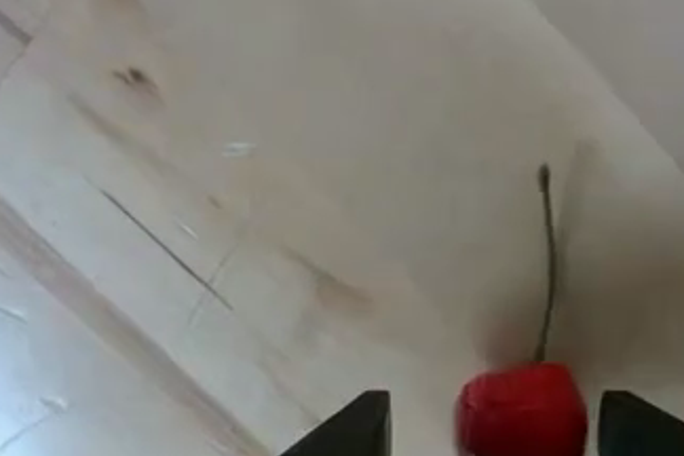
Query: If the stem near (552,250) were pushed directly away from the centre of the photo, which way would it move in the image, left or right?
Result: Right.
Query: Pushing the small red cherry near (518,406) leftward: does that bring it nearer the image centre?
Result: Yes.
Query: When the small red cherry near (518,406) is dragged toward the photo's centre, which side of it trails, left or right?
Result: Right.
